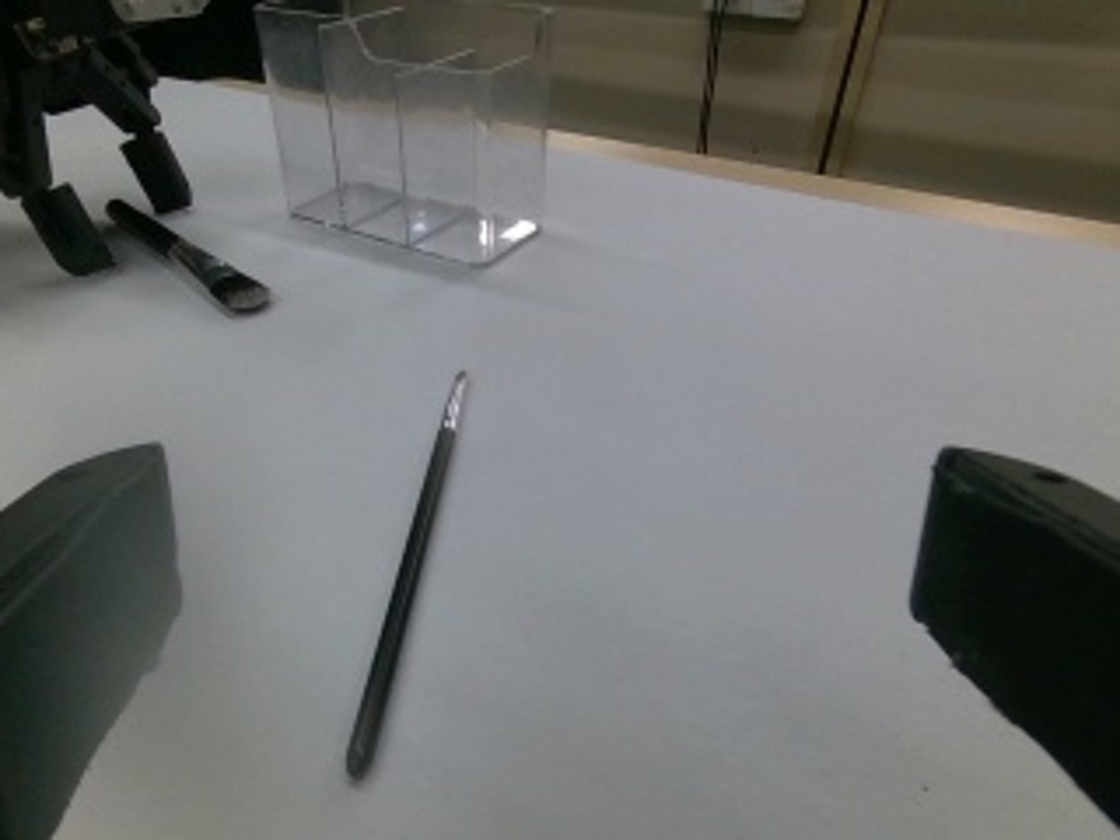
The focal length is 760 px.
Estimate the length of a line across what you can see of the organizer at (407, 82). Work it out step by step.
Actual size ≈ 13.2 cm
Opposite edges: (273, 125), (542, 136)
Size in the image = √((542 - 273)² + (136 - 125)²) = 269 px
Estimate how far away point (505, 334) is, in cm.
30.2
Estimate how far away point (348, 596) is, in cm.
19.8
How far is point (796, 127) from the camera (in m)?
1.41
